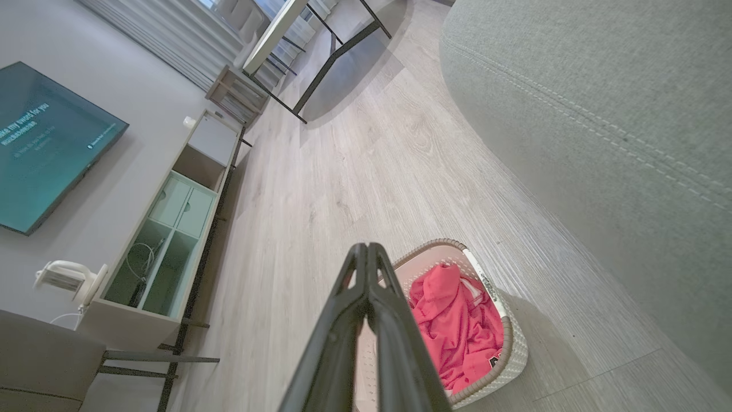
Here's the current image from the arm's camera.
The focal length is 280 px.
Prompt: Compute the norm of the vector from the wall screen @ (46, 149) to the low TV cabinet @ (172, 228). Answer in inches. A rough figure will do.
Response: approx. 46 inches

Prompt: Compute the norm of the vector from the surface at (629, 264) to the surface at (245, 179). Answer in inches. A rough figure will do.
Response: approx. 99 inches

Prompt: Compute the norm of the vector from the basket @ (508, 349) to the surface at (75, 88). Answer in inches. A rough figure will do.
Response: approx. 140 inches

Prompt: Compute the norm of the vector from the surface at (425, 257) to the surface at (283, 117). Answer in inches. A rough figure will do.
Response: approx. 90 inches

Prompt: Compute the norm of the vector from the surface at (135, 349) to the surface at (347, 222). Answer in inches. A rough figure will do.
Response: approx. 56 inches

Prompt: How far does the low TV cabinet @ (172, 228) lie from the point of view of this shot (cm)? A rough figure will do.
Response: approx. 163 centimeters

